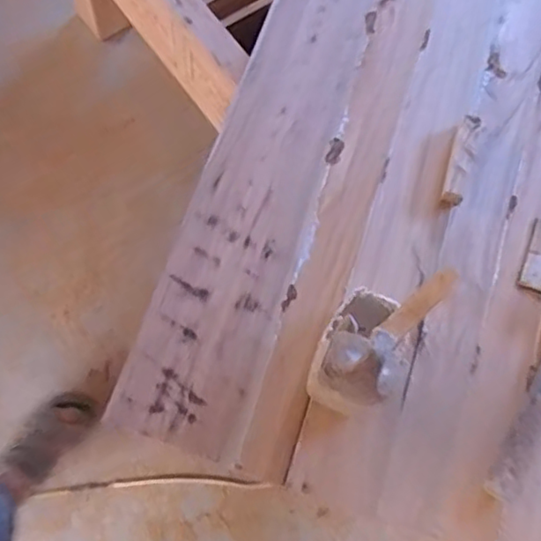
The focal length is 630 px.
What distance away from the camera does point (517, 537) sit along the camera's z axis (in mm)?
810

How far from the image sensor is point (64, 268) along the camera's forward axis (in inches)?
55.05

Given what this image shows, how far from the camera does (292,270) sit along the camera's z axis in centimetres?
90.1

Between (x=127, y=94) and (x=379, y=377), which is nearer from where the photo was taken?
(x=379, y=377)

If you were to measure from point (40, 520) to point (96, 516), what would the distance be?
0.354 feet

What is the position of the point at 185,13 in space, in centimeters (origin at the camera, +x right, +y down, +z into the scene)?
(-15.3, -46.0, 114.8)

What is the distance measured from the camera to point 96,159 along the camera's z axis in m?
1.520

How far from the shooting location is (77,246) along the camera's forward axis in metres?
1.412

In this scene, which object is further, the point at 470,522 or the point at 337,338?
the point at 470,522

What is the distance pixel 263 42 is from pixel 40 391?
0.831 meters

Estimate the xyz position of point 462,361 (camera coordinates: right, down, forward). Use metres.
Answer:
(0.265, 0.127, 0.875)

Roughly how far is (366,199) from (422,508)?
43.8 cm

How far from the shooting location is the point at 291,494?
1277 millimetres

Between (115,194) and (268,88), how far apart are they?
1.899 ft

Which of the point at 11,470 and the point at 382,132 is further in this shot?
the point at 11,470

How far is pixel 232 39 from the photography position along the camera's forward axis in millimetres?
1117

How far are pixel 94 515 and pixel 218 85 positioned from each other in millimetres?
871

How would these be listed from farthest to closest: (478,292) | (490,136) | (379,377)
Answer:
(490,136) → (478,292) → (379,377)

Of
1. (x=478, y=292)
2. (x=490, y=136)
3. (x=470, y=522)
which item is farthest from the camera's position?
(x=490, y=136)

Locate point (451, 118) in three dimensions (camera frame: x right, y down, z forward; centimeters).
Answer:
(28.3, -23.7, 100.8)

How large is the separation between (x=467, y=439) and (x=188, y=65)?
817mm

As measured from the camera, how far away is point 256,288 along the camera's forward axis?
89.2 cm

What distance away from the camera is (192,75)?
1208mm
